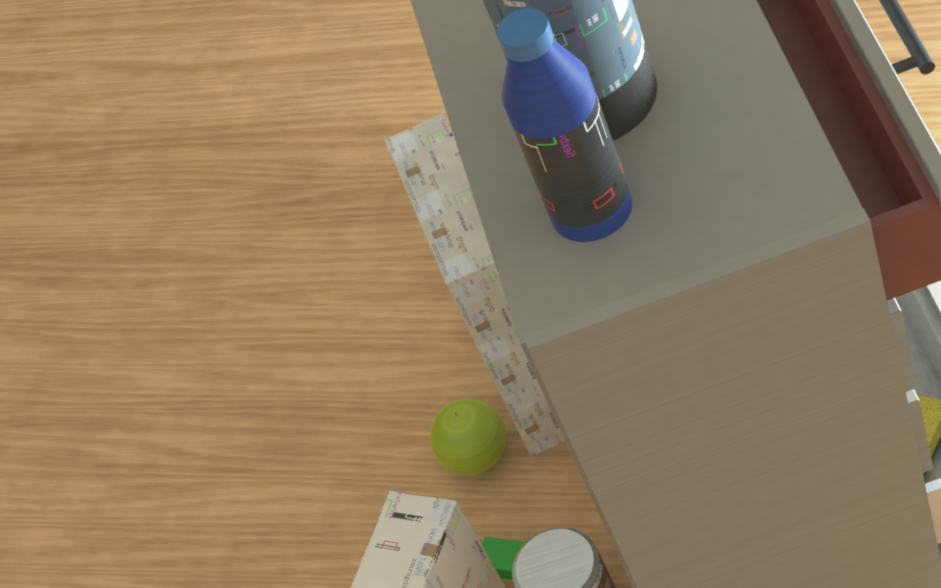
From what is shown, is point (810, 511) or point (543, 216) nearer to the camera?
point (543, 216)

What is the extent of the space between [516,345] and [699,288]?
1.676ft

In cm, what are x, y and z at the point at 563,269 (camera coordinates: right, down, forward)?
(5.8, -1.5, 120.1)

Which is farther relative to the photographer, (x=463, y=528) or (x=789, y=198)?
(x=463, y=528)

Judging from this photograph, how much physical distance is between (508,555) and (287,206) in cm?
54.4

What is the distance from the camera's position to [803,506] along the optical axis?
1366 mm

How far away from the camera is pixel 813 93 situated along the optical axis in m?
1.367

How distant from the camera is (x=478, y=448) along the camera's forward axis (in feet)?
5.721

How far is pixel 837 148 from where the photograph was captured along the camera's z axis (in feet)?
4.361

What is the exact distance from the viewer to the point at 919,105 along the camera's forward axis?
6.242 feet

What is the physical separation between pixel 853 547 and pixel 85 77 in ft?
4.063

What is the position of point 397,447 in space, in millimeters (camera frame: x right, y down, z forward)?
(-70, 147, 1833)

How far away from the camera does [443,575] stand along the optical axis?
5.131 feet

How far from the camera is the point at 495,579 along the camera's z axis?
5.452 ft

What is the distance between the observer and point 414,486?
180.0 cm

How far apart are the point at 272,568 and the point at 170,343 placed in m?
0.320

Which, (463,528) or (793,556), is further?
(463,528)
